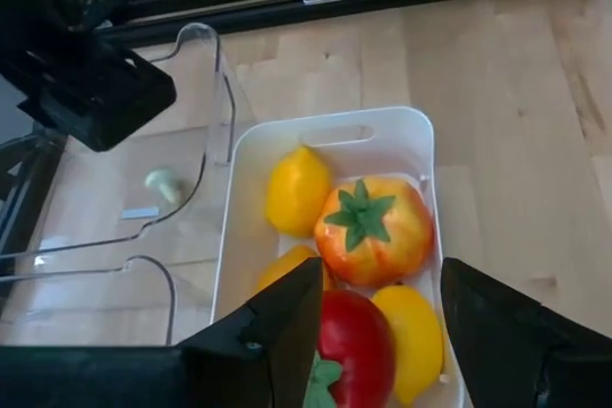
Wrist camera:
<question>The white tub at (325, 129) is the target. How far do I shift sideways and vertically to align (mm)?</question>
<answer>30 mm to the left; 18 mm up</answer>
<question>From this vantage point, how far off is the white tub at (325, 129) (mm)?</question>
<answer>266 mm</answer>
